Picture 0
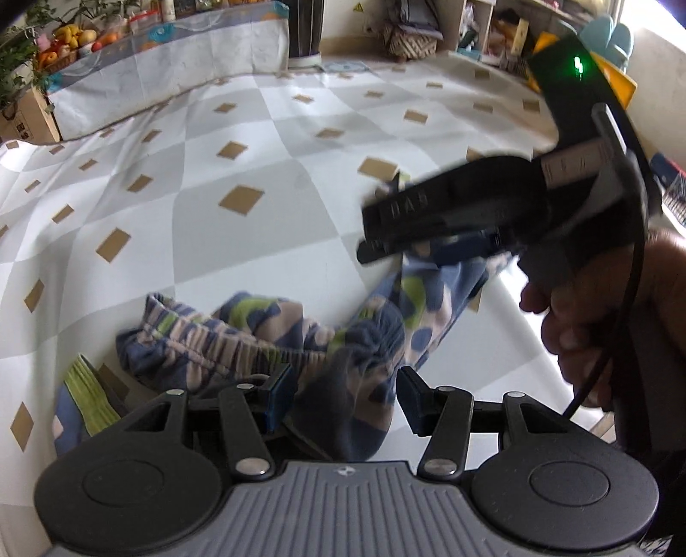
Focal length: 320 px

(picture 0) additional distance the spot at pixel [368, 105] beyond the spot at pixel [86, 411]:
40.7 centimetres
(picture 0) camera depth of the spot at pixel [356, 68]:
134.9 centimetres
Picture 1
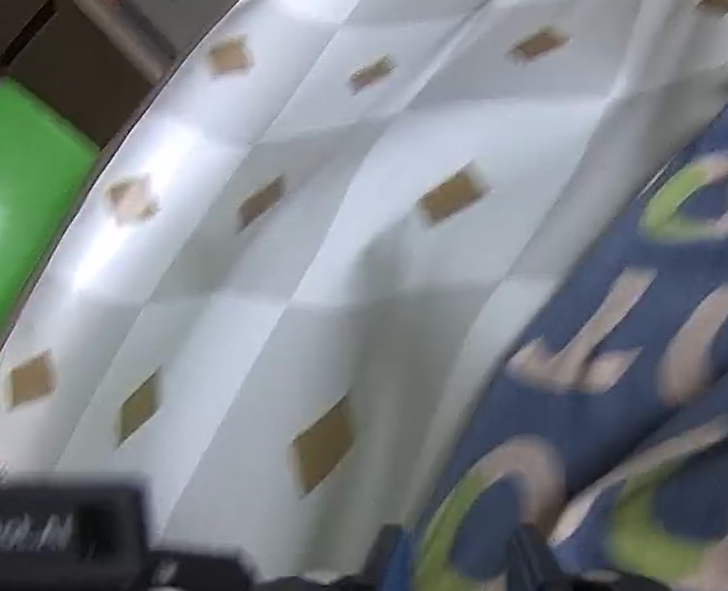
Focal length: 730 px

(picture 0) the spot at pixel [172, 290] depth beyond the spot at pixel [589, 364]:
16.2 centimetres
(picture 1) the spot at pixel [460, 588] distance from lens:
24.6 centimetres
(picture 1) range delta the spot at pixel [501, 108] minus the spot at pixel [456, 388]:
19.1 centimetres
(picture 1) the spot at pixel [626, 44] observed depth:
50.5 centimetres
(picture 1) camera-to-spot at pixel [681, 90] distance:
41.9 centimetres
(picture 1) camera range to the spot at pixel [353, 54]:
72.0 centimetres
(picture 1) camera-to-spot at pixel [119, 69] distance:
190.4 centimetres
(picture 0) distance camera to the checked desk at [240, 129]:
50.1 centimetres
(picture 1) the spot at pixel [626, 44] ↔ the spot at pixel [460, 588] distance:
42.5 centimetres
